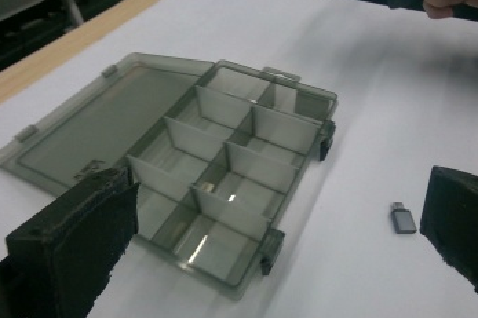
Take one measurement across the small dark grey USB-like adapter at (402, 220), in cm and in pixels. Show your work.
True size: about 2.5 cm
Edges: (398, 202), (406, 233)
Size in pixels = sqrt((406 - 398)^2 + (233 - 202)^2) = 32 px
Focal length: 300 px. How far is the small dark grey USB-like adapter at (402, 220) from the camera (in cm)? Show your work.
Distance from the camera = focal length * true size / size in pixels = 300 * 2.5 / 32 = 23.4 cm
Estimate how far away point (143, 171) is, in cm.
23.7
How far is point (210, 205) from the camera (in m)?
0.223
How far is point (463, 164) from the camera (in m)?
0.273
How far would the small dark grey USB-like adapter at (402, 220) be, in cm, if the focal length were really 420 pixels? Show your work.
Distance from the camera = focal length * true size / size in pixels = 420 * 2.5 / 32 = 32.8 cm
